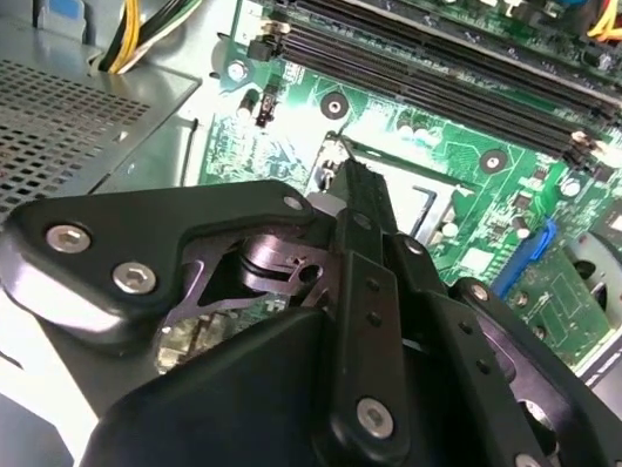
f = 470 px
Which is nearer to us in this shot, the perforated grey metal box located at (34, 107) or point (460, 126)?
A. the perforated grey metal box located at (34, 107)
B. point (460, 126)
Answer: A
For point (252, 225) and point (494, 164), which is farther from the camera?
A. point (494, 164)
B. point (252, 225)
Answer: A
Estimate the real-world distance between point (337, 285) and the perforated grey metal box located at (34, 107).
A. 73 mm
B. 119 mm
Answer: B
How far is point (439, 337) from me, looking through this camera?
A. 35 mm
B. 91 mm
C. 57 mm
Answer: B
What is the depth value of point (254, 345)?
A. 52 mm
B. 35 mm
C. 77 mm
D. 23 mm
Answer: C
What depth does the camera see point (337, 285) at?
A. 179 mm
B. 94 mm
Answer: B
